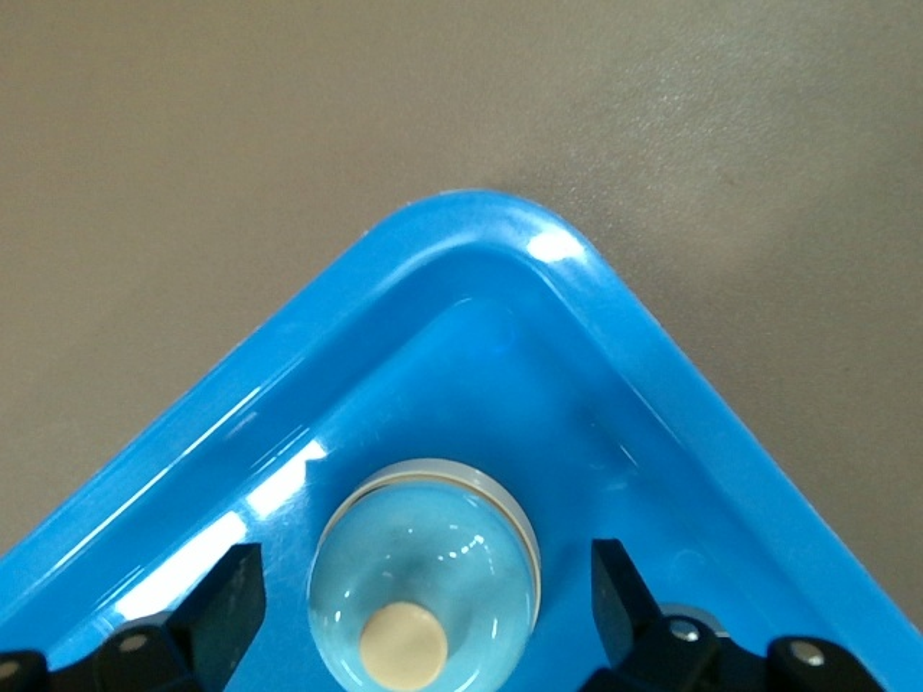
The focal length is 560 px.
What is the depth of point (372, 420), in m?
0.165
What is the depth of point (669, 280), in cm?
16.0
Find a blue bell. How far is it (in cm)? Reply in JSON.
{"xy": [433, 606], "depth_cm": 13.0}
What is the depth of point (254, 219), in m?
0.169
